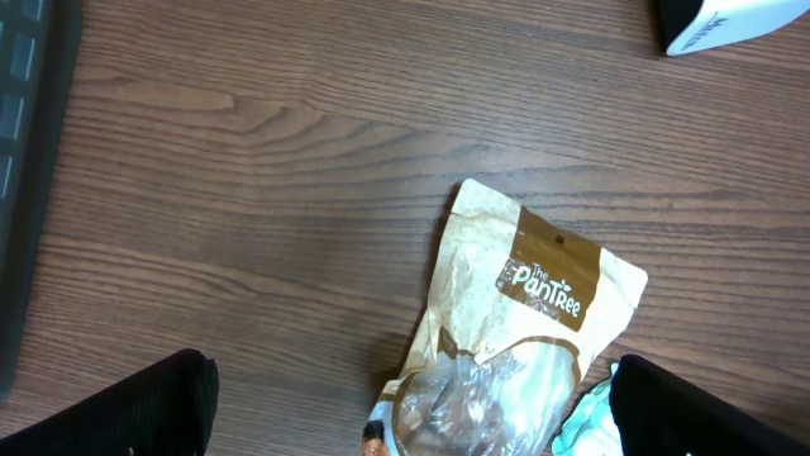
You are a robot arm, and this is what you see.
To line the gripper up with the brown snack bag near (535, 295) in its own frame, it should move 0.082 meters to the right and 0.079 meters down.
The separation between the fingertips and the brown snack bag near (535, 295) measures 0.183 meters.
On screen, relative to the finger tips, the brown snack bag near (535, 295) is higher.
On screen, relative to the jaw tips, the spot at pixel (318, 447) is lower.
